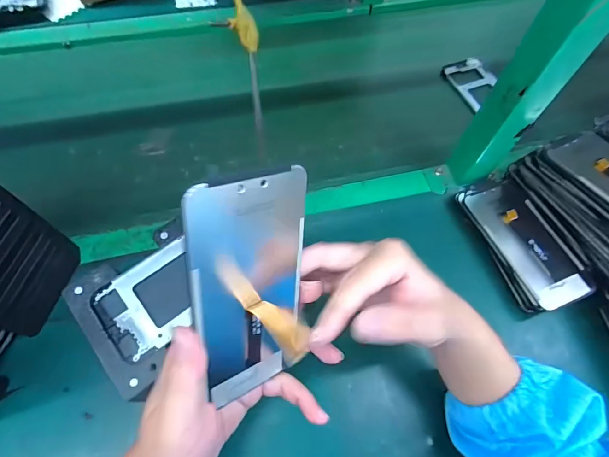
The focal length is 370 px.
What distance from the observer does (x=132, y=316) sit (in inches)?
12.06

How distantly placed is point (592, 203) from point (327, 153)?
0.320 metres

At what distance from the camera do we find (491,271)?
44.6 cm

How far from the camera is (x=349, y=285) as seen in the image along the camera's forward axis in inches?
9.18

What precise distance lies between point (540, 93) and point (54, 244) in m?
0.506

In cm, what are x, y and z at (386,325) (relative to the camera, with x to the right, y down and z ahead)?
(4.9, 5.8, 21.9)

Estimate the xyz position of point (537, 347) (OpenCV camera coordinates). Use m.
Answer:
(0.255, 0.130, 0.403)

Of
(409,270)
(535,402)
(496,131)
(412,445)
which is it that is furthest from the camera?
(496,131)

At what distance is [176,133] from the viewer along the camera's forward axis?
0.526 m

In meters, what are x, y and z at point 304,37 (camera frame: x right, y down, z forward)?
(0.000, -0.340, 0.654)

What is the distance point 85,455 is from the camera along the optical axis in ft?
1.129

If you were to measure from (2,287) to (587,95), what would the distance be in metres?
0.944

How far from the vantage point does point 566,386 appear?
29.0 cm

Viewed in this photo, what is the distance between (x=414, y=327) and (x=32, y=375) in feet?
1.237

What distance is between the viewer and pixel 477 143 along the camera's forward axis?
1.431 feet

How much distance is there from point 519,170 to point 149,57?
579 mm

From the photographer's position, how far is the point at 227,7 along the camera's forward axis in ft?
2.113

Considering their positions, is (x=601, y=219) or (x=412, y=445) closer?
(x=412, y=445)

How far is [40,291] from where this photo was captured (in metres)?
0.372

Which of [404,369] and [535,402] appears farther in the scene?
[404,369]

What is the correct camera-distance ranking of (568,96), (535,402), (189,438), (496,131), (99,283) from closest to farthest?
(189,438) < (535,402) < (99,283) < (496,131) < (568,96)

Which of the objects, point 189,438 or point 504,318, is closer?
point 189,438

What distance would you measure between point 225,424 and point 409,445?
0.671ft
